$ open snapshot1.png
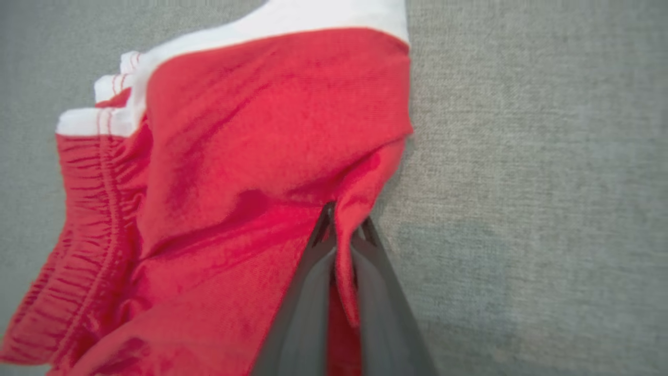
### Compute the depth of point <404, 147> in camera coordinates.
100 millimeters

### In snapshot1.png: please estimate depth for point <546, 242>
85 millimeters

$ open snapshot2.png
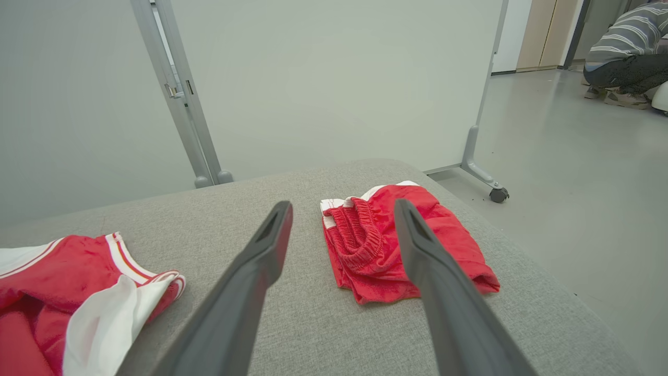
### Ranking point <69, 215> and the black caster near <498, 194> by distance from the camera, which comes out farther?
the black caster near <498, 194>

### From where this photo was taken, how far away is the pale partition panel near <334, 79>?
711 millimeters

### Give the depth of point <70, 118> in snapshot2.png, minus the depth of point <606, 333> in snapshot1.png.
480 millimeters

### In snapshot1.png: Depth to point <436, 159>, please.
98 millimeters

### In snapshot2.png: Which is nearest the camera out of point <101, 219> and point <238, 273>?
point <238, 273>

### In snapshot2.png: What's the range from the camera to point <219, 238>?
305 millimeters

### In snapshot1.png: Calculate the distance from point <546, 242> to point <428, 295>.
44 millimeters

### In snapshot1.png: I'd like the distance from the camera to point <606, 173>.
83 millimeters

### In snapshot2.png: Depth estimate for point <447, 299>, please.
67 millimeters

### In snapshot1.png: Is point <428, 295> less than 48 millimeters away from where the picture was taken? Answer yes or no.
no

